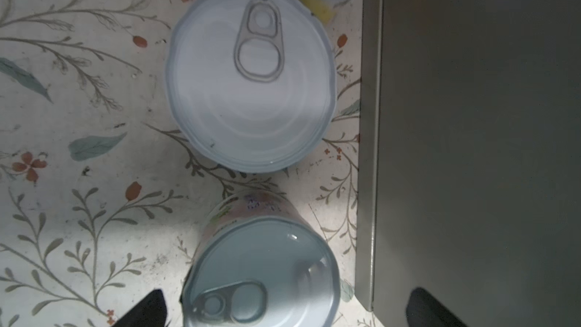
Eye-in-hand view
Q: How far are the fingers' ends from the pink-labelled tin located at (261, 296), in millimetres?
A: Measured from the fingertips, the pink-labelled tin located at (261, 296) is 17 mm away.
